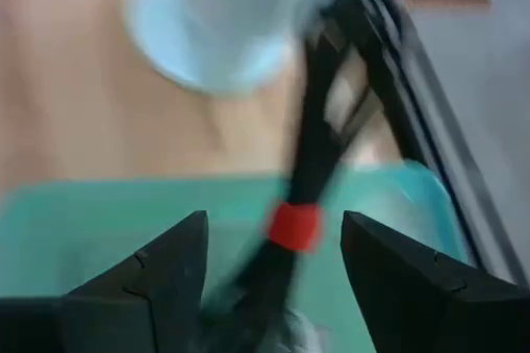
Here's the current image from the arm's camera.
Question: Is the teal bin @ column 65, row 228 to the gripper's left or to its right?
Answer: left

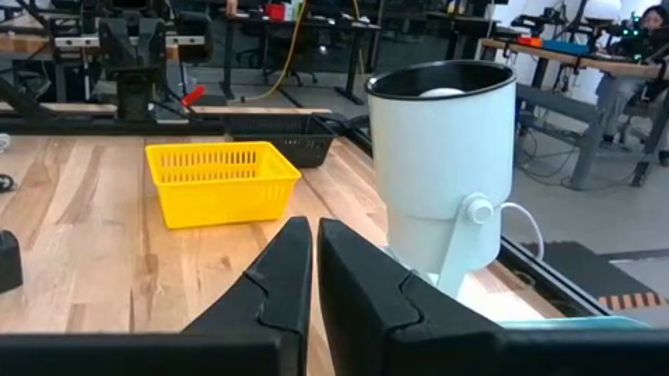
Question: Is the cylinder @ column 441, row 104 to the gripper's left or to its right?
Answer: right

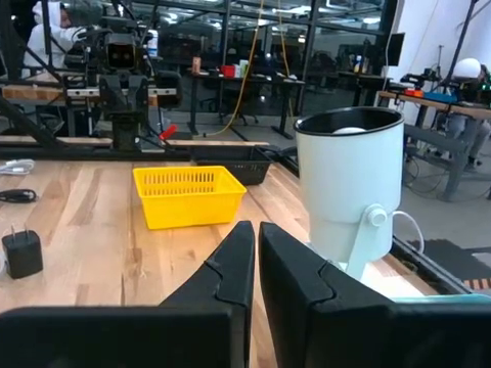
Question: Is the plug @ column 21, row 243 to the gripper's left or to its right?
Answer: left

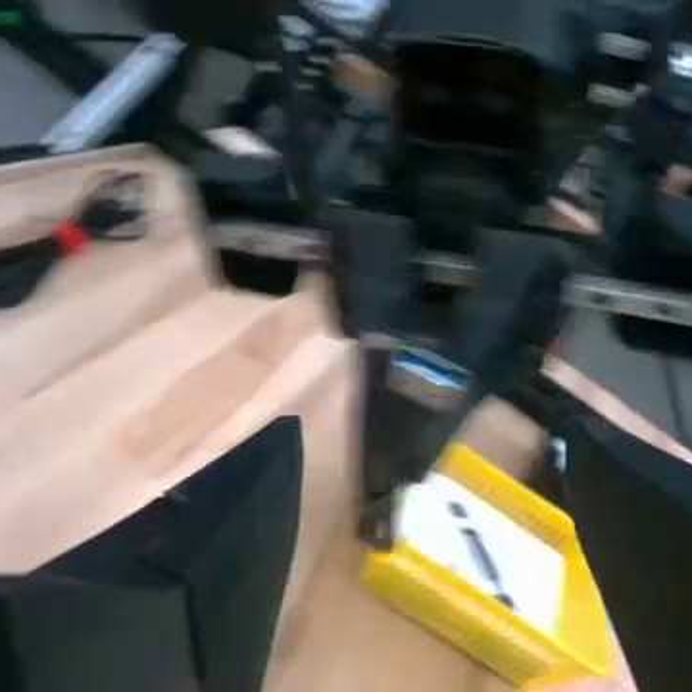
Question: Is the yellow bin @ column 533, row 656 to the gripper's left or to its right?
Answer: right

